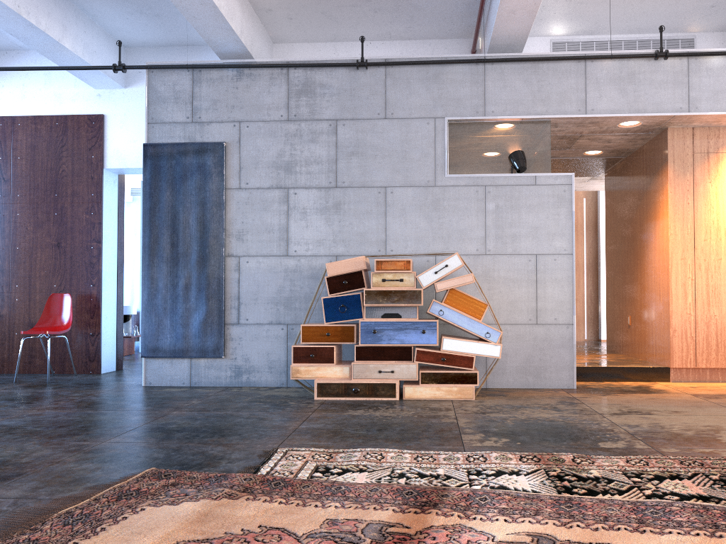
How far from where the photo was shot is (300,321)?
6379 mm

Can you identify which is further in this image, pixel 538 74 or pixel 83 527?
pixel 538 74

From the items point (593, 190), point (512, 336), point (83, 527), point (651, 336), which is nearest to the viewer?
point (83, 527)

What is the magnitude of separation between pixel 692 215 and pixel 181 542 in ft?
20.3

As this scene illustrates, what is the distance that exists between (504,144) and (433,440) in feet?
11.8

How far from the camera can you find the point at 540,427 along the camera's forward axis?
4.29 metres

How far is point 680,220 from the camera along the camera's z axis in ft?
21.8

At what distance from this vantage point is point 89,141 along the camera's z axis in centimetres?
761

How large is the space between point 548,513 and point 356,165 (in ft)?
14.9

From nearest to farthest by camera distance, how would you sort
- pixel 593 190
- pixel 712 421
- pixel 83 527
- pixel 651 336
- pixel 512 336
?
pixel 83 527 → pixel 712 421 → pixel 512 336 → pixel 651 336 → pixel 593 190

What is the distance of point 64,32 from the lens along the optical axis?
6368 millimetres

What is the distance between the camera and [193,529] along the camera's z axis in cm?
230

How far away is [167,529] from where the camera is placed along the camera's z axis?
2.29 m

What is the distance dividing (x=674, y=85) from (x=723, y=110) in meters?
0.53

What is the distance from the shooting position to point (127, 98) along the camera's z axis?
7630 millimetres

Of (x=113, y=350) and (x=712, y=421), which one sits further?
(x=113, y=350)

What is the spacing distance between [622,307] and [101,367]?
6601 millimetres

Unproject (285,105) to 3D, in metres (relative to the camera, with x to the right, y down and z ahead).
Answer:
(-1.07, -1.85, 6.45)

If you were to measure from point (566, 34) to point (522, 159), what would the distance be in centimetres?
207

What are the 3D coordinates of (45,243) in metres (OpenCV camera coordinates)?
(-4.18, -0.51, 7.62)

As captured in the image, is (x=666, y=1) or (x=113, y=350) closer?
(x=666, y=1)

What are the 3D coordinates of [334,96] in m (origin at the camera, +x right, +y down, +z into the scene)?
(-0.57, -1.93, 6.42)

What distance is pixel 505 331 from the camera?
20.5ft
